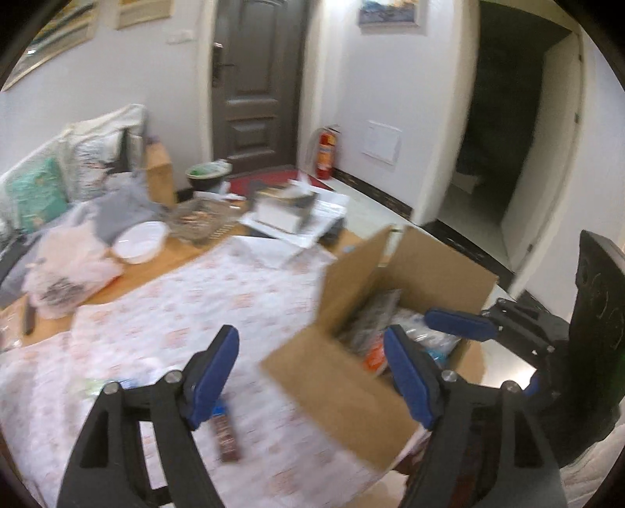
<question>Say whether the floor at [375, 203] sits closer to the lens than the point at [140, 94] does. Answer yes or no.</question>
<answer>no</answer>
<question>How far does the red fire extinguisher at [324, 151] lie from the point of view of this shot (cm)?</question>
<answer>190.5 cm</answer>
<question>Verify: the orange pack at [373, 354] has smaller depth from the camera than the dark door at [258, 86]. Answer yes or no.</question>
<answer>yes</answer>
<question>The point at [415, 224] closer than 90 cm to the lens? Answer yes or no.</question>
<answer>no</answer>
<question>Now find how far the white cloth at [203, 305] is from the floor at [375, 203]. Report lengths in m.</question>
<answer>1.697 m</answer>
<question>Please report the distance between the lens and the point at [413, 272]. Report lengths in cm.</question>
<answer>29.7 cm</answer>
